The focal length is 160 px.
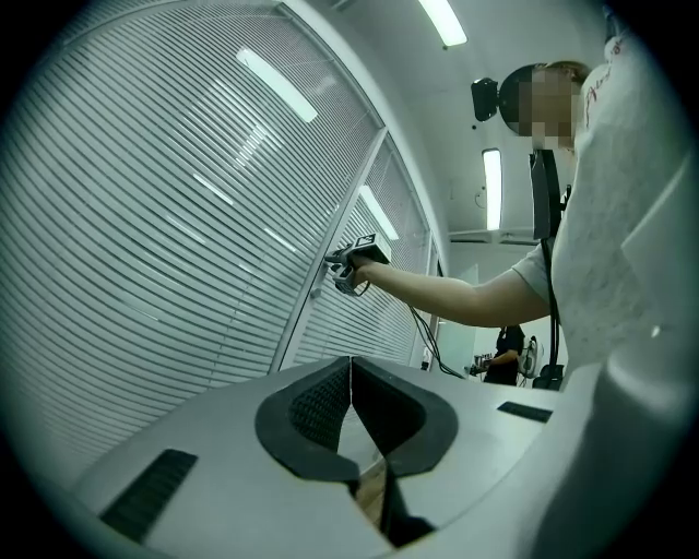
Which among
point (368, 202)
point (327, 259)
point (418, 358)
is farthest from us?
point (418, 358)

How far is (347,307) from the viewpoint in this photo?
0.665 meters

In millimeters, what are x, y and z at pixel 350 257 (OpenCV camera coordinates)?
(-1, -59, 425)

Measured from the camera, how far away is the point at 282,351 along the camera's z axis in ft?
1.445

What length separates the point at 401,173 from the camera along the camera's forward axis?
1119 millimetres

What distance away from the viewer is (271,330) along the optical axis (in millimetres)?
430

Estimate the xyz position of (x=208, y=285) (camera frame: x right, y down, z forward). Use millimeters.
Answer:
(-323, 13, 307)

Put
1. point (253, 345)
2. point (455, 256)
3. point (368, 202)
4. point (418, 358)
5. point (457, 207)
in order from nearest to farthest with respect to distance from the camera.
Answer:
point (253, 345) → point (368, 202) → point (418, 358) → point (457, 207) → point (455, 256)

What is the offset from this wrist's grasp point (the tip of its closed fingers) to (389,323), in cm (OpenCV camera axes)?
(22.2, 20.8, 83.4)

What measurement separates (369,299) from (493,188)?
1867mm

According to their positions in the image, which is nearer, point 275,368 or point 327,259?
point 275,368

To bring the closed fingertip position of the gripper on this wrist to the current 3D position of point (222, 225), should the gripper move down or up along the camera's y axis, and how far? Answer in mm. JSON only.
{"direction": "up", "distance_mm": 183}

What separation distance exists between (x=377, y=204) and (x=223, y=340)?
879mm

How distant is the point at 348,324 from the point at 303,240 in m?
0.380

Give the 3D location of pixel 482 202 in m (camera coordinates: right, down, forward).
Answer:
(2.046, -1.202, 2.023)

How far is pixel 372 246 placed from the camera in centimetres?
39.7

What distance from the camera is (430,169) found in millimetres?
1837

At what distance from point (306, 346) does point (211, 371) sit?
286 mm

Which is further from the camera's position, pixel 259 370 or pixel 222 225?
pixel 259 370

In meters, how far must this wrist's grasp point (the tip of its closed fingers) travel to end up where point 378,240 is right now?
0.343

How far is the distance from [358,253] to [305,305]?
0.228 meters

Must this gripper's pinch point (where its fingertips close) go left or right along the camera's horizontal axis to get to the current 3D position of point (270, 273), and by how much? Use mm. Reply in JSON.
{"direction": "left", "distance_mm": 229}

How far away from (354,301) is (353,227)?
12.55 inches

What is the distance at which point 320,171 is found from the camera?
54.9 centimetres

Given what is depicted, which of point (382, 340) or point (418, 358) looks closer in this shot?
point (382, 340)

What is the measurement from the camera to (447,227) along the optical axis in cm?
265.5

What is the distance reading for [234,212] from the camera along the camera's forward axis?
34.2 cm
